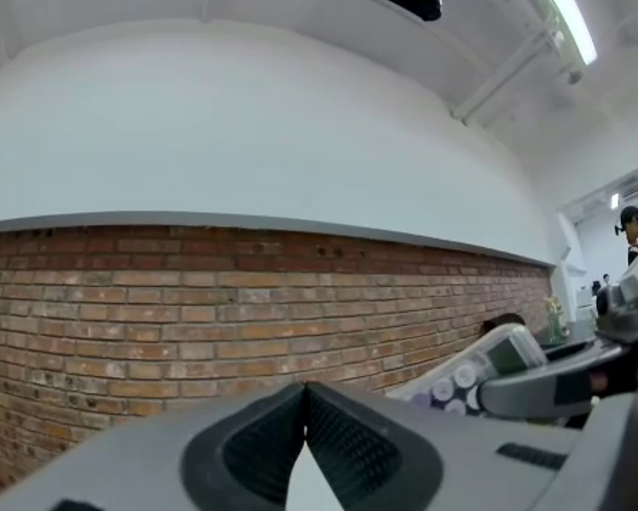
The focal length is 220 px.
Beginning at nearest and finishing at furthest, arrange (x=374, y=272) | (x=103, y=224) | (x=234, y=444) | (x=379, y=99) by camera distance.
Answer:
(x=234, y=444) < (x=103, y=224) < (x=374, y=272) < (x=379, y=99)

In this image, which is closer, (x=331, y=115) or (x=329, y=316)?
(x=329, y=316)

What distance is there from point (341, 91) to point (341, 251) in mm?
931

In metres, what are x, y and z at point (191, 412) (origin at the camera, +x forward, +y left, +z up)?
(0.056, 0.044, -0.054)

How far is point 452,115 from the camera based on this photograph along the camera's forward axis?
66.74 inches

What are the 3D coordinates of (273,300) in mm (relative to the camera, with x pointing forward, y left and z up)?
(704, 154, -152)

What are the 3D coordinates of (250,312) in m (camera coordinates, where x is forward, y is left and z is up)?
(0.662, 0.223, -0.183)

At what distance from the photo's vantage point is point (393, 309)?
87.8 centimetres

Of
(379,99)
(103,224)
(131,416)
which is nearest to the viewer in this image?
(131,416)

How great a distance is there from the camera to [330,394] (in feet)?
0.271

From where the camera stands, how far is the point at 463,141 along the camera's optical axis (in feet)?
5.125

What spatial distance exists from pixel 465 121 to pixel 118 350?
2.873m

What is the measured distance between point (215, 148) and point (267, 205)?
11.22 inches

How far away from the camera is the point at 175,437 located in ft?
0.135

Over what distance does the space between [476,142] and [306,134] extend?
1.857m

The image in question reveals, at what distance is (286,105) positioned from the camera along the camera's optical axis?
86.2 cm

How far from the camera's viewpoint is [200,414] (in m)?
0.055

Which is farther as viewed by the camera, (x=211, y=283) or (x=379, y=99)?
(x=379, y=99)

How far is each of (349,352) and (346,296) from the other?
210mm

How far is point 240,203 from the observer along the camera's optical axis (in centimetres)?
62.6

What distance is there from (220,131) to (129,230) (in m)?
0.475

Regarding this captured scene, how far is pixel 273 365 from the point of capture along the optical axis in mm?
629
